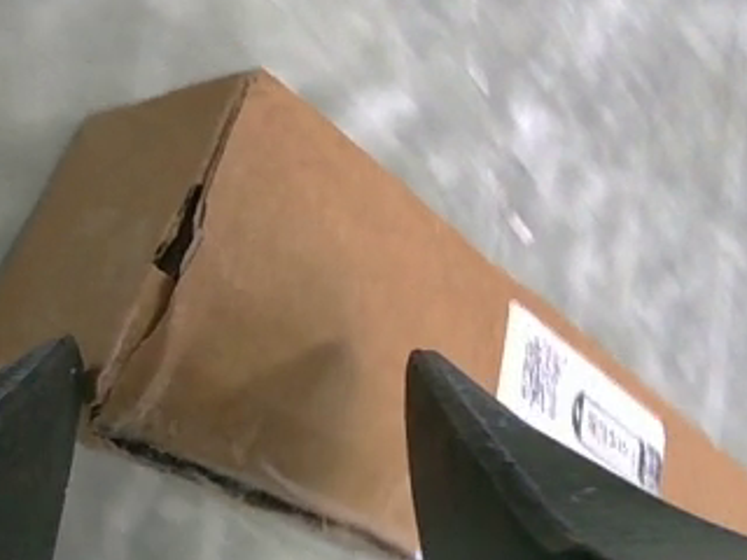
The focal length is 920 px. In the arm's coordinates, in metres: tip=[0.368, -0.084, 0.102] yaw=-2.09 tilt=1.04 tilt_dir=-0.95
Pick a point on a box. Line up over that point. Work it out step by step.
Box: pixel (246, 276)
Going straight down, the gripper lands at: (214, 362)
Error right in the picture ≈ 0.008 m
Error up in the picture ≈ 0.015 m
Picture right, in the arm's axes = (cos(yaw), sin(yaw)) = (cos(-2.09), sin(-2.09)) = (-0.496, -0.868)
Picture up, in the arm's axes = (-sin(yaw), cos(yaw)) = (0.868, -0.496)
Move = error right × picture right + error up × picture up = 0.008 × (-0.496, -0.868) + 0.015 × (0.868, -0.496) = (0.009, -0.014) m
Goal = tip + move = (0.368, -0.084) + (0.009, -0.014) = (0.377, -0.098) m
Distance to move = √(0.009² + (-0.014)²) = 0.017 m
Lined up before moving (within 0.02 m)? 0.017 < 0.02, so yes
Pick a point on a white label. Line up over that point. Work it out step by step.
White label: pixel (552, 386)
Going straight down, the gripper lands at: (214, 362)
Error right in the picture ≈ 0.098 m
Error up in the picture ≈ -0.011 m
Picture right, in the arm's axes = (cos(yaw), sin(yaw)) = (cos(-2.09), sin(-2.09)) = (-0.496, -0.868)
Picture up, in the arm's axes = (-sin(yaw), cos(yaw)) = (0.868, -0.496)
Move = error right × picture right + error up × picture up = 0.098 × (-0.496, -0.868) + (-0.011) × (0.868, -0.496) = (-0.058, -0.080) m
Goal = tip + move = (0.368, -0.084) + (-0.058, -0.080) = (0.310, -0.164) m
Distance to move = √((-0.058)² + (-0.080)²) = 0.099 m
Lined up before moving (within 0.02 m)? 0.099 ≥ 0.02, so no
